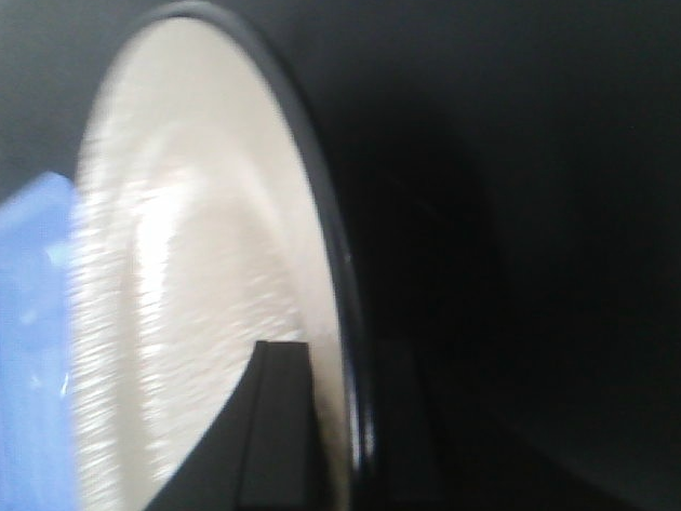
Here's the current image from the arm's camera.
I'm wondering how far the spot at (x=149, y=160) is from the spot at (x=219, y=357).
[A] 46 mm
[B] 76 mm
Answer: [B] 76 mm
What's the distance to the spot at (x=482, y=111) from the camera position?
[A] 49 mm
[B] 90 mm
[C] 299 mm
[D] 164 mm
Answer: [D] 164 mm
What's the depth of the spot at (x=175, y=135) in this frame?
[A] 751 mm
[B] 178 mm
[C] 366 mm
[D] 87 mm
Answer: [B] 178 mm
